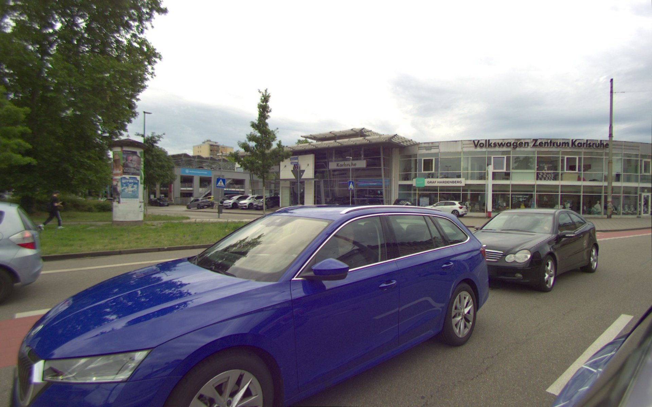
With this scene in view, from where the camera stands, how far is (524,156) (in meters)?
34.4

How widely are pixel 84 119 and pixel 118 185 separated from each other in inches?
310

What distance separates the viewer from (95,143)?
25.4 metres

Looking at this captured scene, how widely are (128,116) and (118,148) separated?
35.3 feet

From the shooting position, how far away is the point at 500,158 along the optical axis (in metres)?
36.2

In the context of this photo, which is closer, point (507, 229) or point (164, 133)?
point (507, 229)

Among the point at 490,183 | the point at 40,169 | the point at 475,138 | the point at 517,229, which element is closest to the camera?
the point at 517,229

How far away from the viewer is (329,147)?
3779 cm

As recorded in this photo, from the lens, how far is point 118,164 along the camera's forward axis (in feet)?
54.4

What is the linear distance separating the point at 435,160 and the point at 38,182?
32560mm

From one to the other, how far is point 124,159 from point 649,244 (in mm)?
22609

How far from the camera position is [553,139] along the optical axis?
103 ft

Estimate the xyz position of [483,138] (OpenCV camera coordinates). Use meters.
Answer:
(15.66, -5.71, 32.64)

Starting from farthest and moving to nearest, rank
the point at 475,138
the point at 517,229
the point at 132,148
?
the point at 475,138 > the point at 132,148 > the point at 517,229

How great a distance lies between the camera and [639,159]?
35968 mm

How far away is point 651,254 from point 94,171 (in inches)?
1133

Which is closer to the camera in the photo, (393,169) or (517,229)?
(517,229)

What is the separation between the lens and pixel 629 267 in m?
8.03

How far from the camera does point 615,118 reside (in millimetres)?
30688

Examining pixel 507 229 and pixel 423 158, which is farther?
pixel 423 158

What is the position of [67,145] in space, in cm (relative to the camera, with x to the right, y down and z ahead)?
(-1963, -403, 2602)

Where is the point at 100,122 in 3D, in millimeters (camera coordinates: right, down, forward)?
(-15516, -5245, 23680)

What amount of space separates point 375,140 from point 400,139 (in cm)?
246
